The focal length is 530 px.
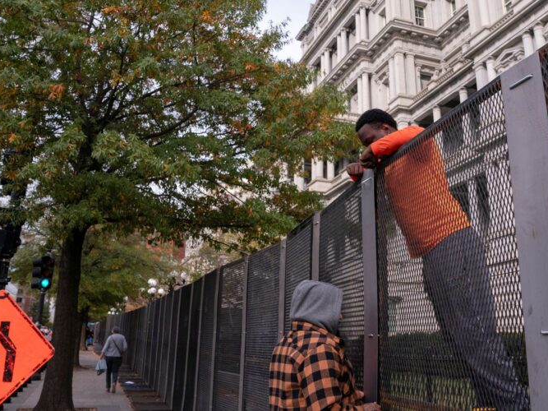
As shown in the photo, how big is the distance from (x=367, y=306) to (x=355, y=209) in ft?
2.44

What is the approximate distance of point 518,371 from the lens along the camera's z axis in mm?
2135

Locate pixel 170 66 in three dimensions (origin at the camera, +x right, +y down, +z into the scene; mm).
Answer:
(-1908, -2565, 9747)

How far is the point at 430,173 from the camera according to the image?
9.36 feet

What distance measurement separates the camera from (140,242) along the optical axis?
86.3 ft

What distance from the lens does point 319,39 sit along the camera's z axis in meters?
48.9

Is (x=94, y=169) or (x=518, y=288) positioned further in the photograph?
(x=94, y=169)

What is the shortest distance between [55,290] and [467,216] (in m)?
26.1

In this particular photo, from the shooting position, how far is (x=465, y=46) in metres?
32.0

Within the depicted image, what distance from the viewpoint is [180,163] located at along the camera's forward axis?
346 inches

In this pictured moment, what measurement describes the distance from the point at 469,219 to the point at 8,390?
697 centimetres

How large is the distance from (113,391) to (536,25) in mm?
22268

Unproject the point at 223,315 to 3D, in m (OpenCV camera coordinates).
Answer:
(-0.73, 1.60, 7.71)

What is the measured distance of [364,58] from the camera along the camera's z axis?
132ft

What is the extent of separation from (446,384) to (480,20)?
29786mm

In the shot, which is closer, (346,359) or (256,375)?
(346,359)

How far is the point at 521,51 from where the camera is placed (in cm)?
2412

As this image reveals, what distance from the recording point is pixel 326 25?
157 feet

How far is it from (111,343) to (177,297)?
5202mm

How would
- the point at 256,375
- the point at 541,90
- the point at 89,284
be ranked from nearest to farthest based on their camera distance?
the point at 541,90, the point at 256,375, the point at 89,284

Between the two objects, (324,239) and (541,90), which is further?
(324,239)

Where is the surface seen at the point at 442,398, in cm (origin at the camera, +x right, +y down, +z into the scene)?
(81, 93, 257)

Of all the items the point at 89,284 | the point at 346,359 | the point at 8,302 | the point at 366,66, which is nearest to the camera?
the point at 346,359
